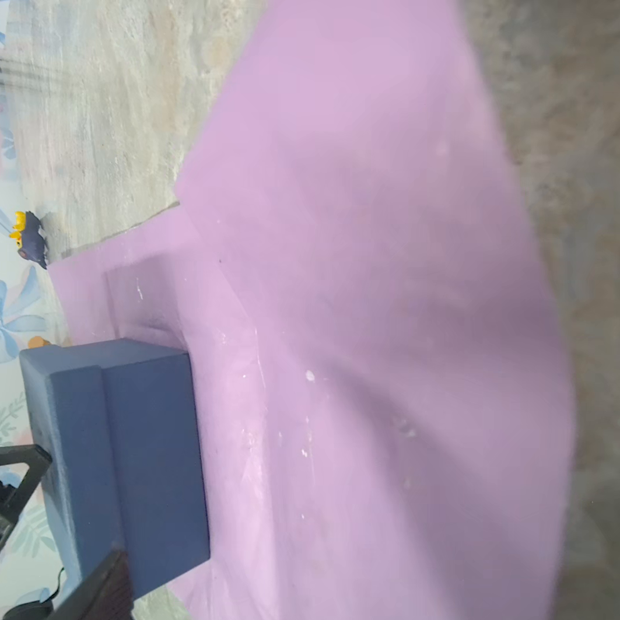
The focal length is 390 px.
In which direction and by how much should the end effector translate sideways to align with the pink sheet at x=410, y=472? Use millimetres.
About 41 mm to the right, I think.
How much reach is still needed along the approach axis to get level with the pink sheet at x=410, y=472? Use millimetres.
About 29 mm, forward only.
